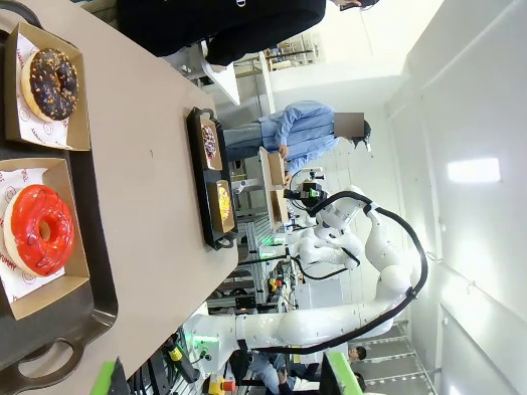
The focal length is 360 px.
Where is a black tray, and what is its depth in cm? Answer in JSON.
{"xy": [216, 239], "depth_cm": 94.6}
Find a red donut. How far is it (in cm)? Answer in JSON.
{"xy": [37, 222], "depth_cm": 32.8}
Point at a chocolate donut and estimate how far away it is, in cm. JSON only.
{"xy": [48, 74], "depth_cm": 34.3}
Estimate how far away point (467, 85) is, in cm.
238.1
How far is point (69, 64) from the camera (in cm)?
38.3
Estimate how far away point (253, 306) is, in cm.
264.8
